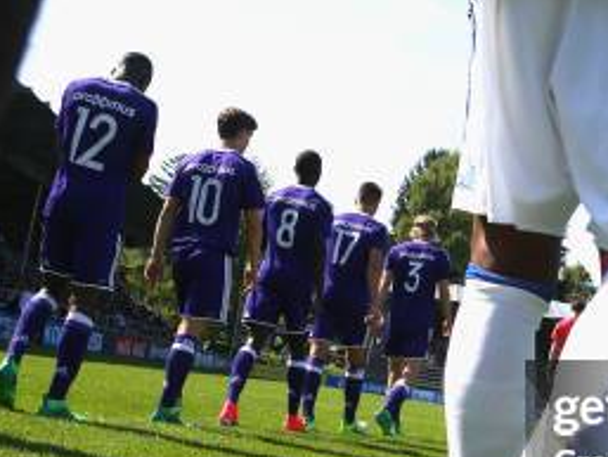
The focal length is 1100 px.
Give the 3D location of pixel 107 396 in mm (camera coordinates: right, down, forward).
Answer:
(-2061, 1778, 11772)

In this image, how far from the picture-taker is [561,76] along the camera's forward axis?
6.25ft

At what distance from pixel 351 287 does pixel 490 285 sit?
9.44 metres

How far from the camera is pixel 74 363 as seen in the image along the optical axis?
755cm

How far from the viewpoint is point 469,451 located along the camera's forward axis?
6.33ft

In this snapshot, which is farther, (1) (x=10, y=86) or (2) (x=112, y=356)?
(2) (x=112, y=356)

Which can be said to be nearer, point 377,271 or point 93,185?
point 93,185

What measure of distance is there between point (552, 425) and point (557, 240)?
521mm

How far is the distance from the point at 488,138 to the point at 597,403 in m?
0.63

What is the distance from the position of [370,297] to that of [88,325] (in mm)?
4347

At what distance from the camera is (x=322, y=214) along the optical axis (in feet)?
33.2

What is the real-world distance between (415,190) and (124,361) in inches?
1189

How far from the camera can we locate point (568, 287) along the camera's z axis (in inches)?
2120

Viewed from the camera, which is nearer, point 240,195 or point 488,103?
point 488,103

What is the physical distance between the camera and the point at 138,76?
7.93 meters

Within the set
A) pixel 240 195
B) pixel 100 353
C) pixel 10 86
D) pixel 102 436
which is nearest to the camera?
pixel 10 86

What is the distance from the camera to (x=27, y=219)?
3768 centimetres

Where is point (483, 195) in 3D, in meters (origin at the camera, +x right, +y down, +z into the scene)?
(0.34, -0.06, 2.07)

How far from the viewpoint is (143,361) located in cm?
2985

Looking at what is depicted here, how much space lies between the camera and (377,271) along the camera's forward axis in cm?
1140

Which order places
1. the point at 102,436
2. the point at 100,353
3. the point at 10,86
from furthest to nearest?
the point at 100,353
the point at 102,436
the point at 10,86

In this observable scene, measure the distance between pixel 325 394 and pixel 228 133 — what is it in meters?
16.4

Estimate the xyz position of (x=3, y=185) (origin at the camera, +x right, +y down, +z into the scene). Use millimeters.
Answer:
(-8720, -1210, 33171)
